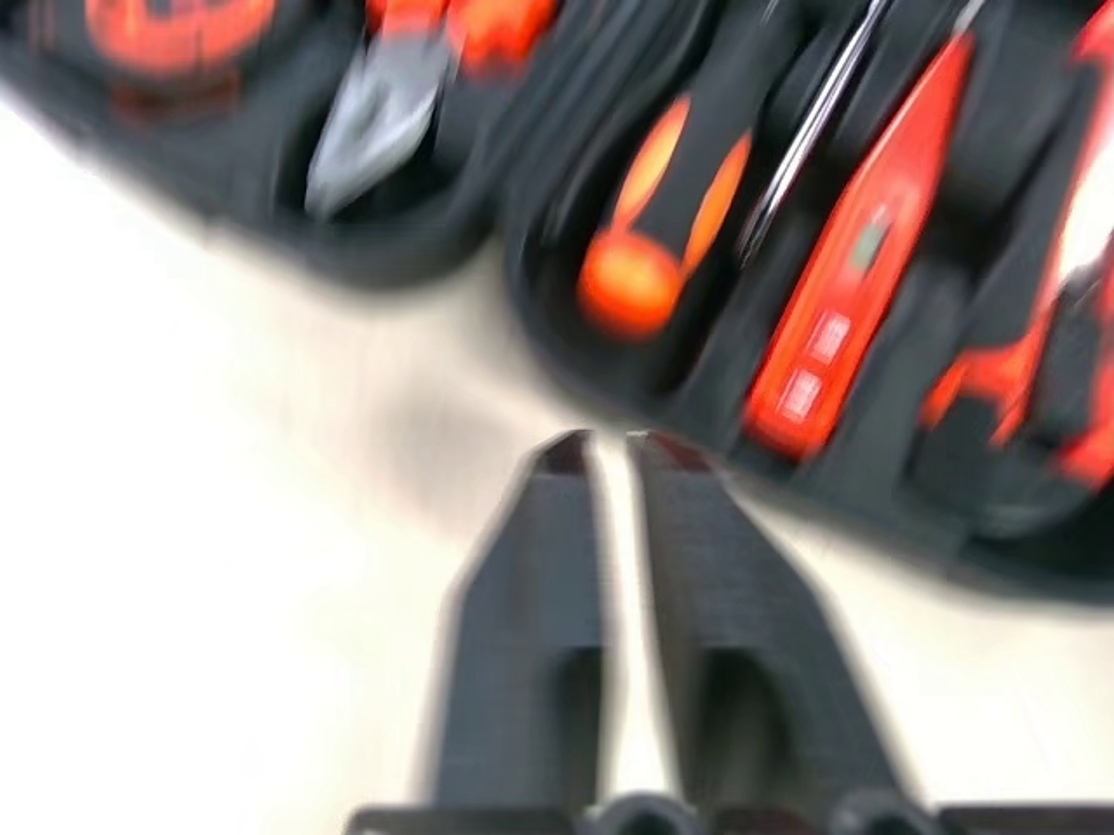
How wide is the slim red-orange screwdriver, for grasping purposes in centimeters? approximately 1.8 cm
